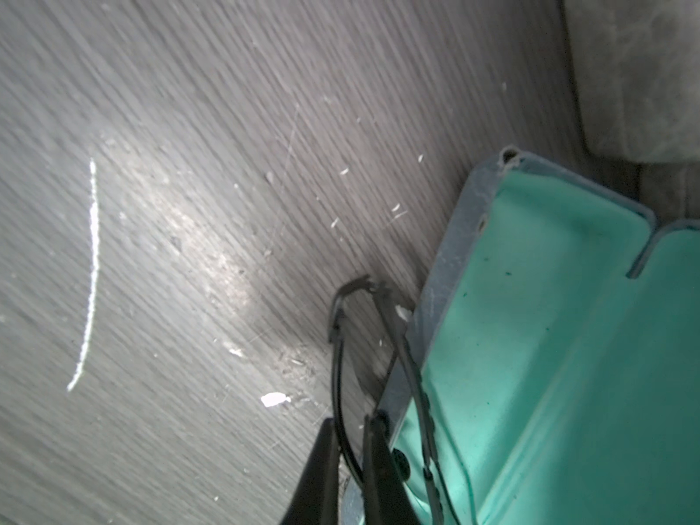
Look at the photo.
Q1. Answer this for the image: point (138, 125) closer to the camera than point (262, 401)?
A1. yes

Q2. Give the 3D distance separating point (75, 432) and point (138, 125). Report lengths in mm. Leave out the unit.
A2. 110

Q3. What's the distance from my viewpoint to point (75, 432), in mm? Leave out the unit.
A3. 115

Q4. Are the camera and point (85, 276) separated by more than 130 mm?
A4. no

Q5. what is distance of point (75, 324) to the camera
Report lengths in mm. Leave out the unit.
A5. 102

Q6. I need the actual distance from point (33, 404) to point (75, 324), not the on-screen one. Report lengths in mm. Leave out the unit.
A6. 36

